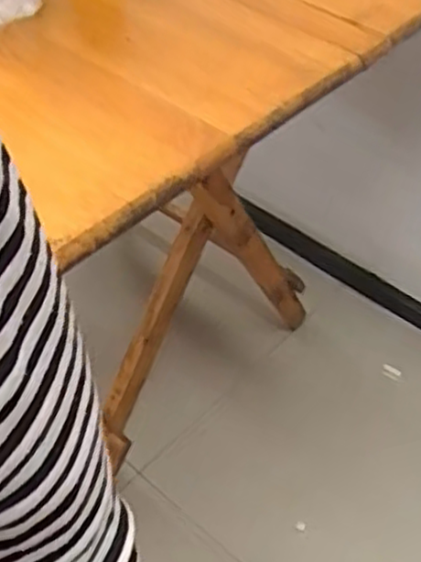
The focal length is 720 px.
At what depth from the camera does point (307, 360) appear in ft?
4.313

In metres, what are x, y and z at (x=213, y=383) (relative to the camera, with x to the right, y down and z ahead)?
(0.006, 0.179, 1.271)

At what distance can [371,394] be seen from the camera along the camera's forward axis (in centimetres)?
128.2

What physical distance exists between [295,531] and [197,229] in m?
0.496

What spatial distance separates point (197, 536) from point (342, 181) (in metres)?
0.684

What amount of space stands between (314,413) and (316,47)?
2.447ft

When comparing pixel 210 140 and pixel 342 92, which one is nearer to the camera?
pixel 210 140

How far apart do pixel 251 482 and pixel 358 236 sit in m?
0.523

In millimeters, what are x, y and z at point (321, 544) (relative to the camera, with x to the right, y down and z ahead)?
(164, 386, 1075)

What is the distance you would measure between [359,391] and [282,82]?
790mm

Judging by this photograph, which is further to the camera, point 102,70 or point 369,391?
point 369,391

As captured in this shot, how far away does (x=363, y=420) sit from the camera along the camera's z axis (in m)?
1.242

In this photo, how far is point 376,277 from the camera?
4.582 feet

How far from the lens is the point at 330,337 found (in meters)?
1.353

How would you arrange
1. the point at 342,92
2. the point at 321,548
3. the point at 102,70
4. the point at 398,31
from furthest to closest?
the point at 342,92 > the point at 321,548 > the point at 398,31 > the point at 102,70

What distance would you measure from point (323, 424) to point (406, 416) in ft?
0.496

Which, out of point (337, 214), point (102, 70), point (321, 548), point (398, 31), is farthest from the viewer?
point (337, 214)

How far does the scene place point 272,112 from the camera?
1.878 ft

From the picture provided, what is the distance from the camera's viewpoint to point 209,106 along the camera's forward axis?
0.574 metres

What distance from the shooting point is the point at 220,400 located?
124.8 cm

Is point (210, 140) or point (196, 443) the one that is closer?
point (210, 140)

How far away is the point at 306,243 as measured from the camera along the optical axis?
1458mm

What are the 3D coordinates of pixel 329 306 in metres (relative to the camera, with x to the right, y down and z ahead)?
(0.228, 0.049, 1.384)
